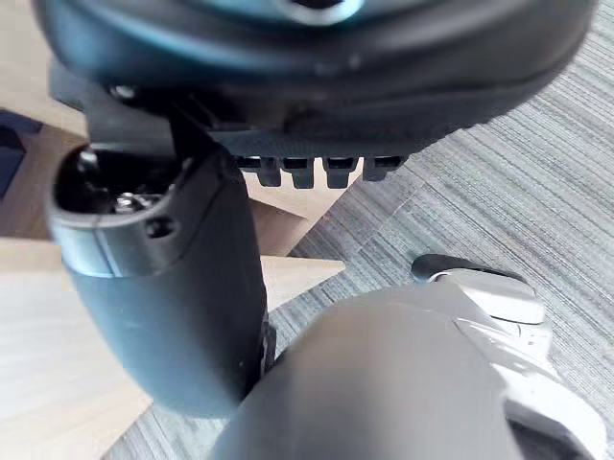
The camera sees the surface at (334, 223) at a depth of 65 cm.
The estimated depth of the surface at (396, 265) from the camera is 60 cm.
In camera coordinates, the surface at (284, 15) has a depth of 4 cm.
